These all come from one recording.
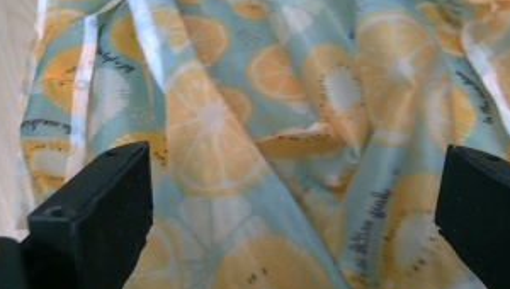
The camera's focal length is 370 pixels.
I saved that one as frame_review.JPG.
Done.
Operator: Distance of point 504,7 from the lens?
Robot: About 19.4 cm
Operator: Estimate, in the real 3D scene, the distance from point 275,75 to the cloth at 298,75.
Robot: About 5.3 cm
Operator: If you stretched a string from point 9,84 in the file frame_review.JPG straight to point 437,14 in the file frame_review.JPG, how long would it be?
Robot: About 27.2 cm
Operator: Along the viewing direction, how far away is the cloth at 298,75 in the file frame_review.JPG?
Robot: About 16.8 cm
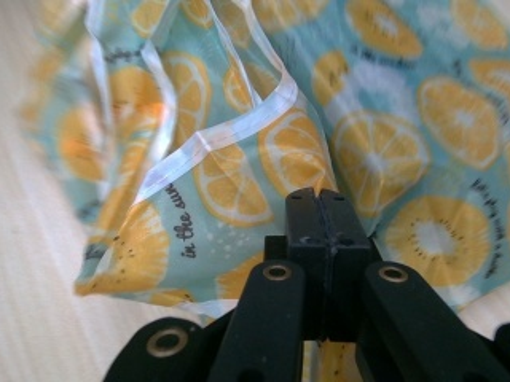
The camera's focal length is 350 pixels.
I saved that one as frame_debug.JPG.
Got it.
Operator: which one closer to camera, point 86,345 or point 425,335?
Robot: Point 425,335
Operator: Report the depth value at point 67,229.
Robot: About 19.2 cm
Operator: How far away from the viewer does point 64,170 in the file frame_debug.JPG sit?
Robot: About 20.0 cm
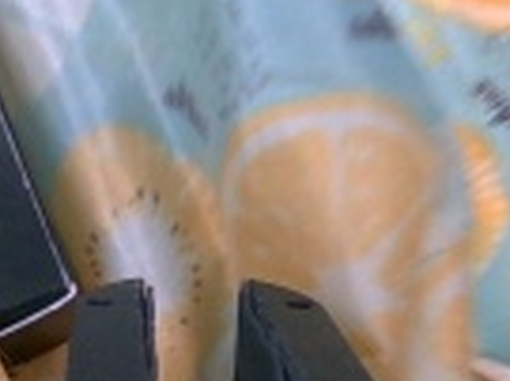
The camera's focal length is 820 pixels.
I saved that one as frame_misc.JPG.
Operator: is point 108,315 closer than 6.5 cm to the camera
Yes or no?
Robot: No
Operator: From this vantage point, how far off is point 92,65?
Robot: About 12.2 cm
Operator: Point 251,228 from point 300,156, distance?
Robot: About 1.2 cm
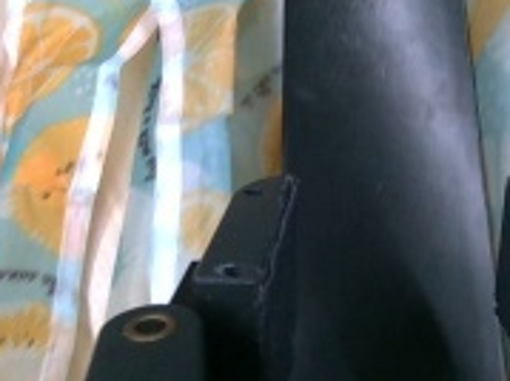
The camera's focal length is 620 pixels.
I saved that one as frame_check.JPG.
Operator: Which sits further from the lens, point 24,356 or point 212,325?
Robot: Point 24,356
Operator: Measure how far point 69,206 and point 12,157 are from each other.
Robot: About 2.6 cm
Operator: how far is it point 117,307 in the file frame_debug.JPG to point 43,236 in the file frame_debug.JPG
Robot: About 5.7 cm
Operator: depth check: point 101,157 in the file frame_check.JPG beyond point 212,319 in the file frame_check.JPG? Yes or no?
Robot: Yes
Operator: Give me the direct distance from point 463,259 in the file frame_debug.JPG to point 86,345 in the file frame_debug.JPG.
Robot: About 19.0 cm
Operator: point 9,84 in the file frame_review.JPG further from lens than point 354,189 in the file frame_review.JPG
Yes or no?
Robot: Yes
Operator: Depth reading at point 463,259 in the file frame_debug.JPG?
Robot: About 17.0 cm
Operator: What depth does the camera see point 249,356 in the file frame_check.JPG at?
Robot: About 7.4 cm
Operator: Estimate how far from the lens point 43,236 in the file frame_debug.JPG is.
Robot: About 19.1 cm
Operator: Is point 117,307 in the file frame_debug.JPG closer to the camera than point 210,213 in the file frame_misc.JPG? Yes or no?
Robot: No
